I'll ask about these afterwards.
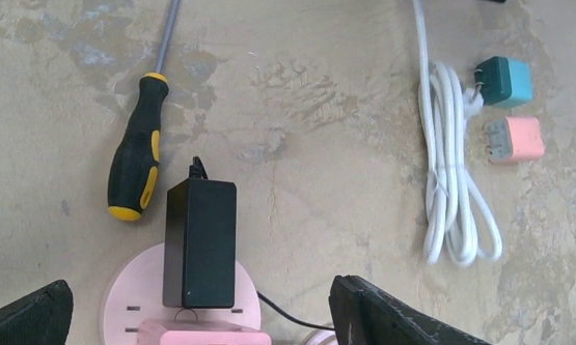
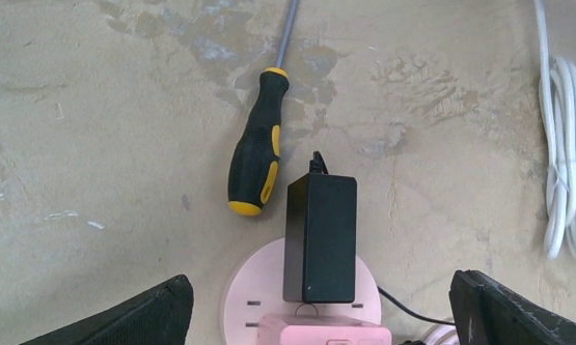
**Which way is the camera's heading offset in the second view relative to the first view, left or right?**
Left.

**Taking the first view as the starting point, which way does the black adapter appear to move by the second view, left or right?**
Right.

